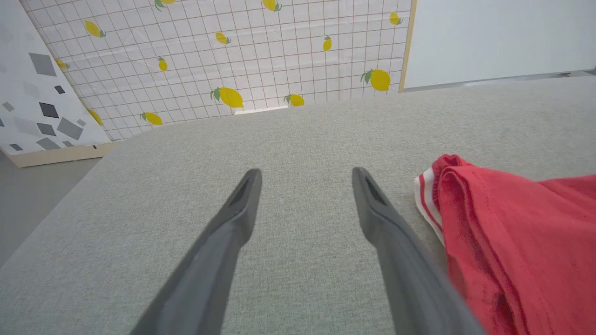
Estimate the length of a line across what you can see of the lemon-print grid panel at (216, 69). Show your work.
True span ≈ 129.5 cm
Endpoints: (61, 69), (402, 69)
Span in pixels = 402 − 61 = 341 px
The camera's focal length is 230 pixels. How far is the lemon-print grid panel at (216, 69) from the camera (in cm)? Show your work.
Depth = focal length × true span / span in pixels = 230 × 129.5 / 341 = 87.3 cm
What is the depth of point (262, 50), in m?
0.811
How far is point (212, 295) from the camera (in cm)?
6.0
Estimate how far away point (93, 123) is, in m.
0.950
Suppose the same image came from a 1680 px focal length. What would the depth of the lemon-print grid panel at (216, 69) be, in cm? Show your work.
Depth = focal length × true span / span in pixels = 1680 × 129.5 / 341 = 638.0 cm
